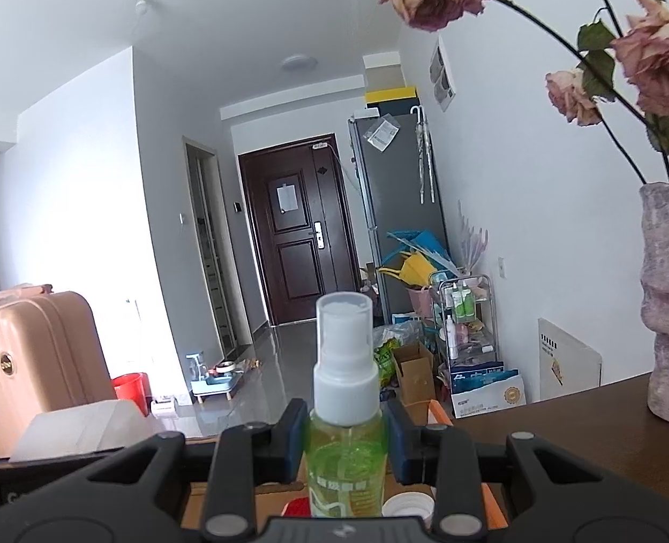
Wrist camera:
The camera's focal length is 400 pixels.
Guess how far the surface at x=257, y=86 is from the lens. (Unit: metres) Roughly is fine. 3.88 metres
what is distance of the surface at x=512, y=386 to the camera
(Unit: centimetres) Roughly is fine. 140 centimetres
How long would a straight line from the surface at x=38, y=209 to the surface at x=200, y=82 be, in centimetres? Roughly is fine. 189 centimetres
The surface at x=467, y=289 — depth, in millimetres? 1689 millimetres
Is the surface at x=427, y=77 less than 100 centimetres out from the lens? No
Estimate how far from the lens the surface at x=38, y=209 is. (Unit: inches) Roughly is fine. 100 inches
